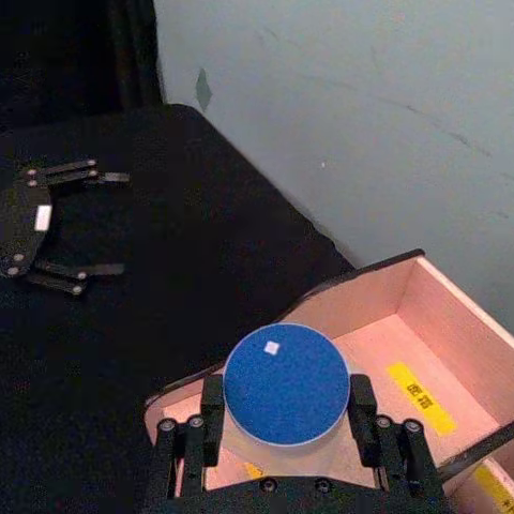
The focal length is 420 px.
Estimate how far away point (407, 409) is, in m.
0.247
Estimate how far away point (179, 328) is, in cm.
39.2
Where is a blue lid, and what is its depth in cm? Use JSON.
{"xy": [287, 386], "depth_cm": 15.3}
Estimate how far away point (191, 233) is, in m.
0.495
